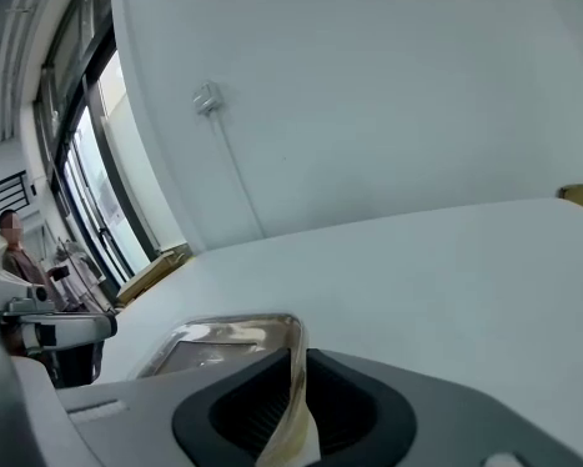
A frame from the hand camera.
Operator: What distance separates point (169, 302) from the camera (centimetres)? A rough figure will do.
Robot: ~41 cm
Operator: Could you work out the distance between point (169, 302) and point (219, 245) (centimetres)? A rough figure will do.
Robot: ~37 cm
Operator: Is point (350, 336) more remote from the camera than point (452, 155)? Answer yes or no.
Robot: no
Operator: Point (350, 336) from point (450, 357), distance (centimetres)? A rough figure will do.
Robot: ~10 cm
